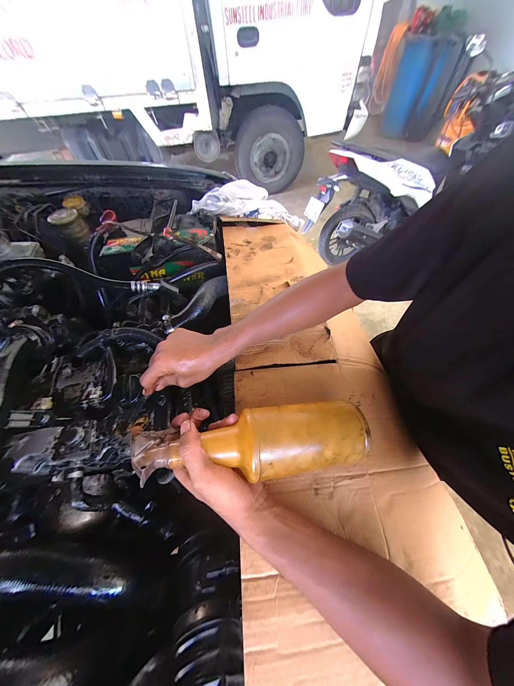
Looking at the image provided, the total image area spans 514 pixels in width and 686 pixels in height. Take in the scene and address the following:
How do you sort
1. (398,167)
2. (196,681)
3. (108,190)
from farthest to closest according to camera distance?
(398,167)
(108,190)
(196,681)

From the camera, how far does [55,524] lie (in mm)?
377

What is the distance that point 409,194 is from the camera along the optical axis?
1.77 metres

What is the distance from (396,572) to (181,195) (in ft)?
3.29

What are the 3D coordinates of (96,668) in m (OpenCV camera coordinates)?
(-0.215, 0.436, 0.294)

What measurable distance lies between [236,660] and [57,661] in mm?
242

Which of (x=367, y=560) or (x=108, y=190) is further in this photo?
(x=108, y=190)

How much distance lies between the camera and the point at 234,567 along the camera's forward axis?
12.11 inches

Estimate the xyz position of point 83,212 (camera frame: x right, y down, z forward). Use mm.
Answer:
(-559, -420, 706)

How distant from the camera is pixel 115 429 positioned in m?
0.40

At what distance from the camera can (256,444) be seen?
26.1 centimetres

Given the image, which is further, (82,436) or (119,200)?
(119,200)

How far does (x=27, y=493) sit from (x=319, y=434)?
2.135 ft

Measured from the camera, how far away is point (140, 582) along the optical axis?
1.131 feet

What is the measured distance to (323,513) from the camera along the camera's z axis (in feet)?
1.01

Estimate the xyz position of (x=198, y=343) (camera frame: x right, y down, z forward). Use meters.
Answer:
(-0.099, 0.000, 0.373)

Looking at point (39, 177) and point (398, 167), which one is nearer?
point (39, 177)

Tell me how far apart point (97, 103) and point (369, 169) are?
225.1 centimetres

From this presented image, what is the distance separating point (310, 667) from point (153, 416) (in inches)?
14.29

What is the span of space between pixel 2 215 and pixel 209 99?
2.06m

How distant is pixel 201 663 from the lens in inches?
9.55

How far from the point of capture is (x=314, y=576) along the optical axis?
230mm

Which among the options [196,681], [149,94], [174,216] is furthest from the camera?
[149,94]
